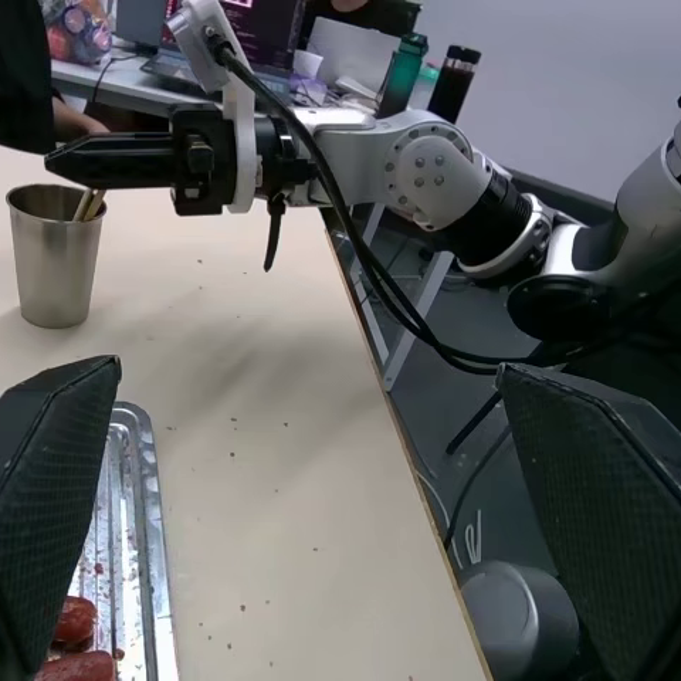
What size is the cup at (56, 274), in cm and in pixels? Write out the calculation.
Actual size: about 10.2 cm
Opposite edges: (56, 186), (56, 328)
Size in the image = 328 - 186 = 142 px
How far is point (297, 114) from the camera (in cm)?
32.8
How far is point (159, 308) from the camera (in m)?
0.431
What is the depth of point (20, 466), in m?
0.064
